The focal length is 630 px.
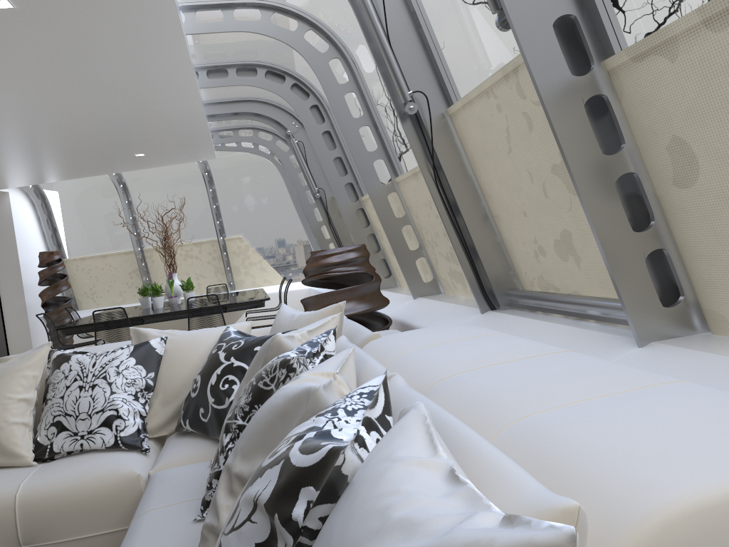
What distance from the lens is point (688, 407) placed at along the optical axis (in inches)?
43.5

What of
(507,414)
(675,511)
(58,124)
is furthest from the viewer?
(58,124)

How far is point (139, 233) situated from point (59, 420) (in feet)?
31.0

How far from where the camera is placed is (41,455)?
8.85ft

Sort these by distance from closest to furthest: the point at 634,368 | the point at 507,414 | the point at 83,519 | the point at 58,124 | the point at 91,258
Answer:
the point at 507,414
the point at 634,368
the point at 83,519
the point at 58,124
the point at 91,258

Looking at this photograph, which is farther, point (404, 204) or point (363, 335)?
point (404, 204)

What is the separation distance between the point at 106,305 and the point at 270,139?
15.6 ft

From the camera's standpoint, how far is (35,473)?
253cm

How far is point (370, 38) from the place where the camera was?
3.63 metres

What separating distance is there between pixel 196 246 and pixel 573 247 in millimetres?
9594

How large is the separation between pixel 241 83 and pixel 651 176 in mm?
5114

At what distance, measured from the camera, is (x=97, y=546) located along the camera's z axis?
93.9 inches

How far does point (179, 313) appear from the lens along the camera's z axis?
24.4 ft

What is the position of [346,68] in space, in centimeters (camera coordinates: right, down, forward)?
(-15, -167, 515)

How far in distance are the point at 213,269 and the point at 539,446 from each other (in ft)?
36.6

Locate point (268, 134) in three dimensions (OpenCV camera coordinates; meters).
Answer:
(-1.52, -2.18, 9.96)

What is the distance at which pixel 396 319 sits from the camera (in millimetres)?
4887

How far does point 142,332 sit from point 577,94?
2242mm

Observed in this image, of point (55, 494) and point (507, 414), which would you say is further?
point (55, 494)

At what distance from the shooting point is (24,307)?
10623mm

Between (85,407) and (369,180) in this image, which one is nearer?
(85,407)

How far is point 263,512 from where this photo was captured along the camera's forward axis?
1.01 metres

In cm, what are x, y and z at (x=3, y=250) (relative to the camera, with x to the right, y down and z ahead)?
(-605, -39, 1060)
